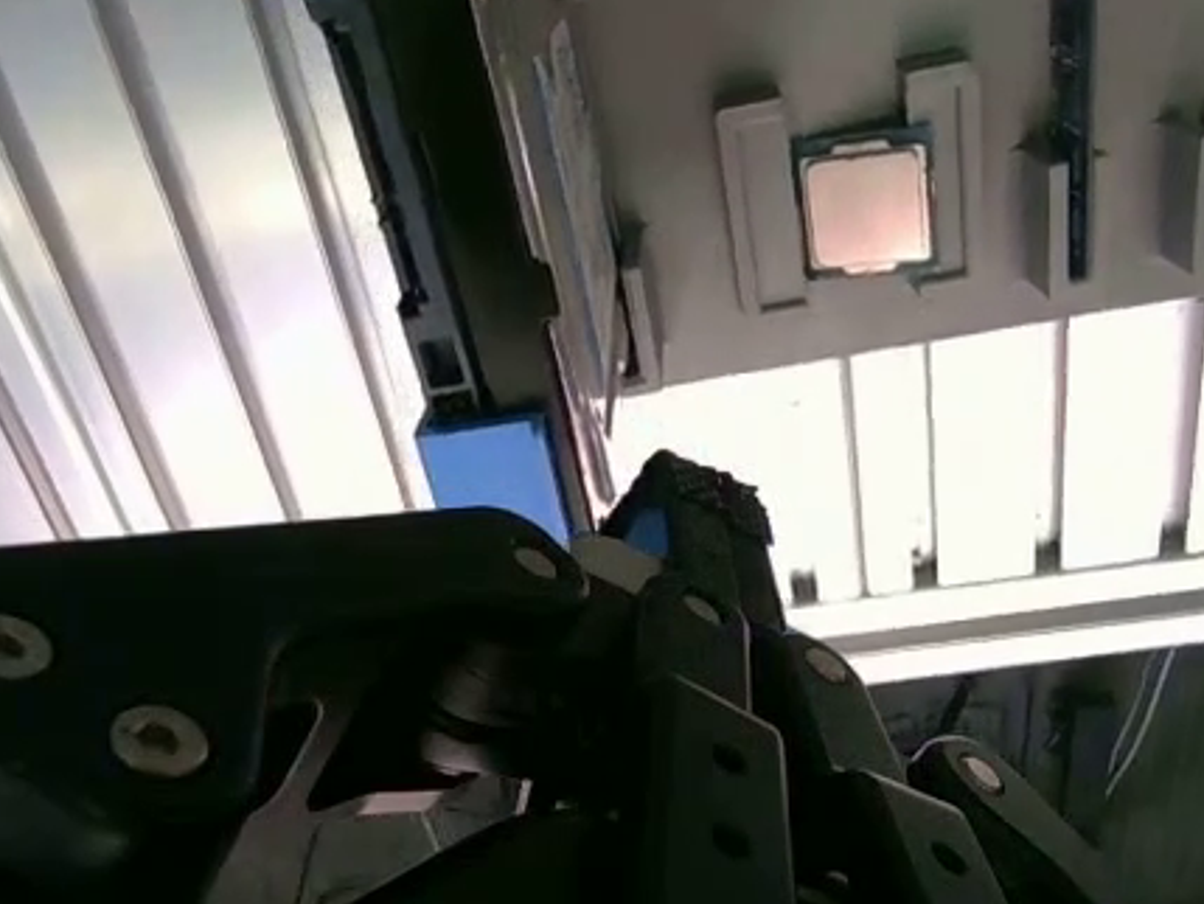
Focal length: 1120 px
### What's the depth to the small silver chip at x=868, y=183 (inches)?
11.3 inches

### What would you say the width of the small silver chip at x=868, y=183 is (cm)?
3.1 centimeters

